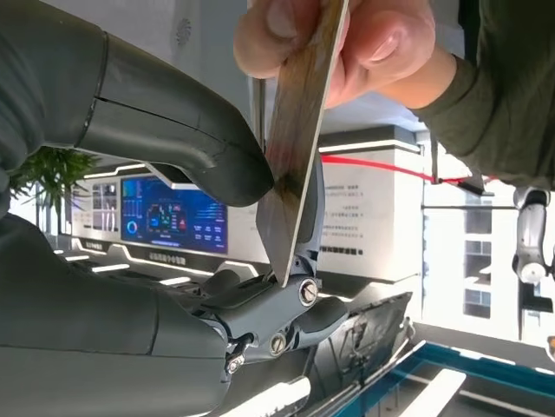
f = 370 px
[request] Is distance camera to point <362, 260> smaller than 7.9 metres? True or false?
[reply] True.
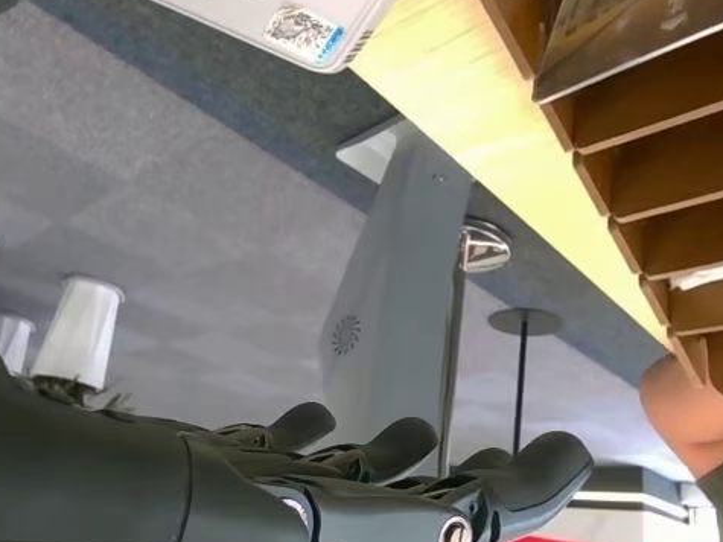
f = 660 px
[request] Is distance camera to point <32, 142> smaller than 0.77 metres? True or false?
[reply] False.
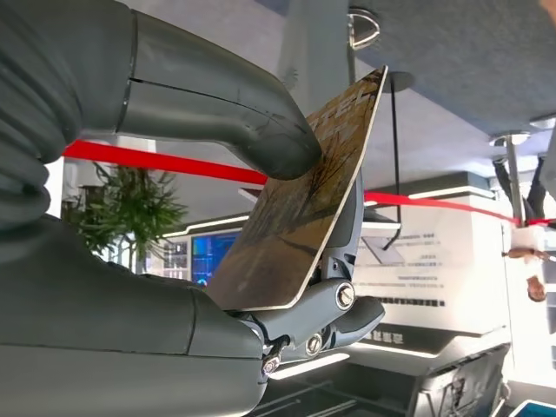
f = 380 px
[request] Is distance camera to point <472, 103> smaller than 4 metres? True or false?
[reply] True.
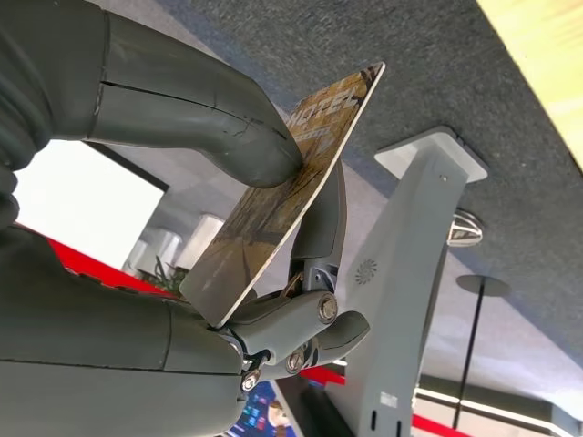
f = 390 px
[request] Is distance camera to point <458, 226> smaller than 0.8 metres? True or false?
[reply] False.
